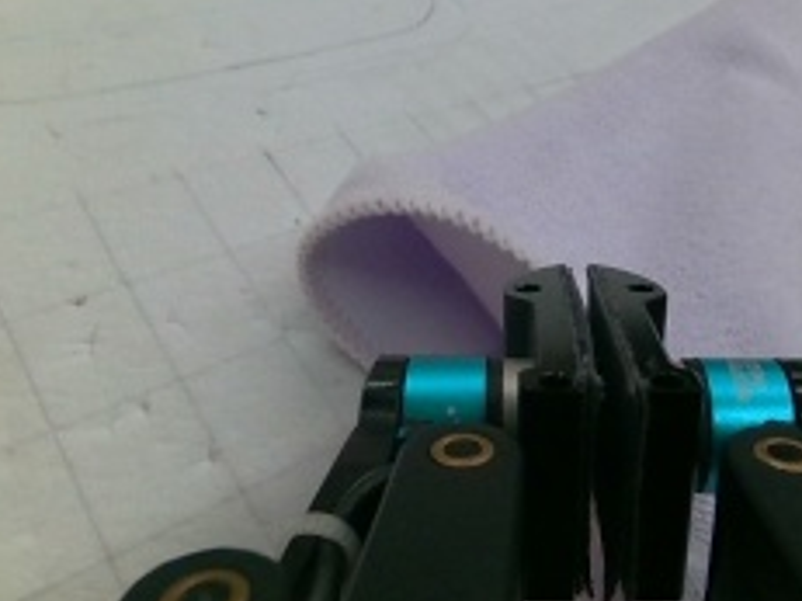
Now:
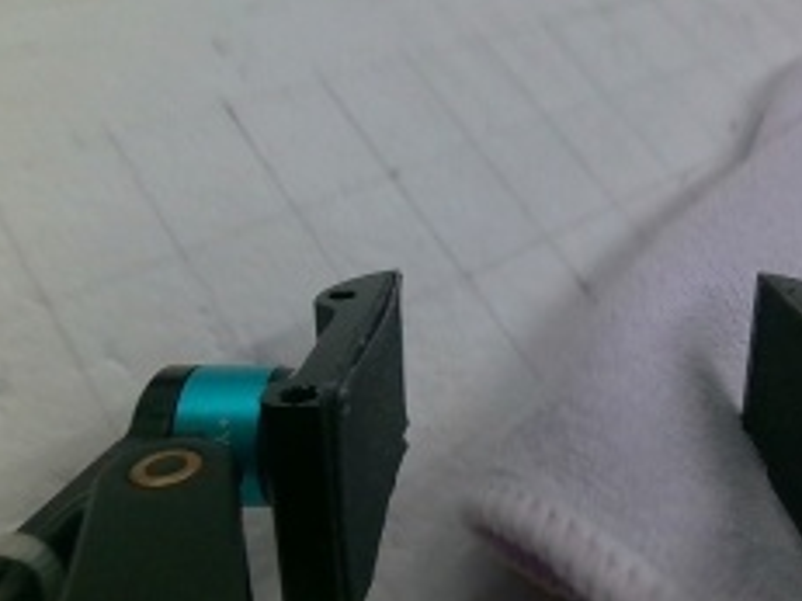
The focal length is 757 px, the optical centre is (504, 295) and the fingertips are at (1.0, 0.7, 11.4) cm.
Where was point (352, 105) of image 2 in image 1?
[364, 150]
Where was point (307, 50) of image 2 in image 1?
[329, 113]
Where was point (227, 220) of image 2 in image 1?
[263, 230]
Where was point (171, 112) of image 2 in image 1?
[224, 158]
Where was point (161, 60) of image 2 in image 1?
[217, 123]
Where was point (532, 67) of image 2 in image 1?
[514, 118]
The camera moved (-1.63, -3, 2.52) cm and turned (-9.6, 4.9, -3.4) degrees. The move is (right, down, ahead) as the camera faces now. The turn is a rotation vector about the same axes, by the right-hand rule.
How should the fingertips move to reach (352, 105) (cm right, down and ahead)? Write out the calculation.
Match in image 1: (364, 150)
Lens distortion: small
Corrected for the turn = (364, 150) rotated by (9.6, -4.9, 3.4) degrees = (300, -2)
Parallax in y = -2 − 105 = -107 px
Pixels from centre = -2 − 295 = -297 px
Depth = (focal length × move down − pixels from centre × move ahead) ÷ parallax = (757 × (-3) − (-297) × 2.52) ÷ (-107) = (-2271 − (-748.44)) ÷ (-107) = -1522.56 ÷ (-107) = 14.2 cm
Right of the camera = (x − centre x) × depth ÷ focal length = (352 − 504) × 14.2 ÷ 757 = -2.9 cm
Down from the camera = (y − centre y) × depth ÷ focal length = (105 − 295) × 14.2 ÷ 757 = -3.6 cm
From the fingertips = (right, down, depth) − fingertips = (-2.9, -3.6, 14.2) − (1.0, 0.7, 11.4) = (-3.9, -4.3, 2.8) cm
Between the fingers? no
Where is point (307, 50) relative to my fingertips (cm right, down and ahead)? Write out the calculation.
Match in image 1: (329, 113)
Lens distortion: small
Corrected for the turn = (329, 113) rotated by (9.6, -4.9, 3.4) degrees = (263, -48)
Parallax in y = -48 − 50 = -98 px
Pixels from centre = -48 − 295 = -343 px
Depth = (focal length × move down − pixels from centre × move ahead) ÷ parallax = (757 × (-3) − (-343) × 2.52) ÷ (-98) = (-2271 − (-864.36)) ÷ (-98) = -1406.64 ÷ (-98) = 14.4 cm
Right of the camera = (x − centre x) × depth ÷ focal length = (307 − 504) × 14.4 ÷ 757 = -3.7 cm
Down from the camera = (y − centre y) × depth ÷ focal length = (50 − 295) × 14.4 ÷ 757 = -4.7 cm
From the fingertips = (right, down, depth) − fingertips = (-3.7, -4.7, 14.4) − (1.0, 0.7, 11.4) = (-4.7, -5.4, 3.0) cm
Between the fingers? no
